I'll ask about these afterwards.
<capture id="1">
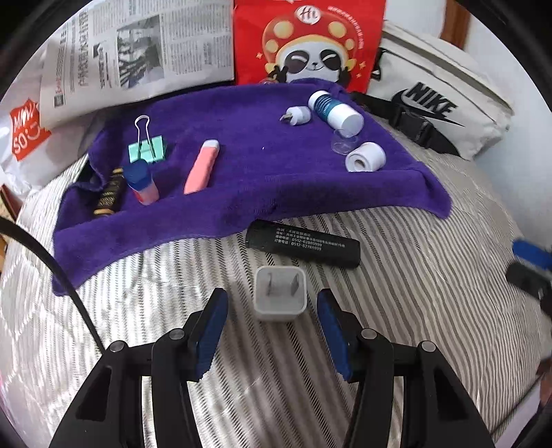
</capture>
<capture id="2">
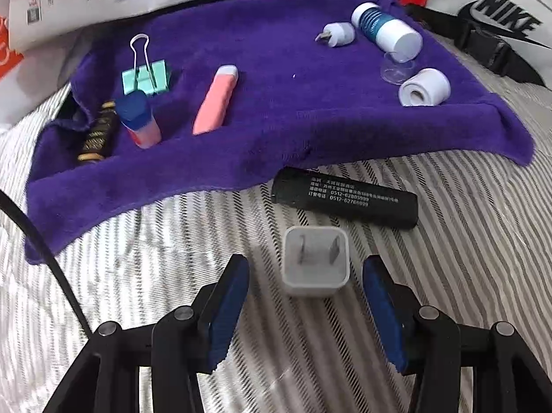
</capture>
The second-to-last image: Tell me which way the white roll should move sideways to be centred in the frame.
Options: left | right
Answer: left
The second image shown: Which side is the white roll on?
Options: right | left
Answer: right
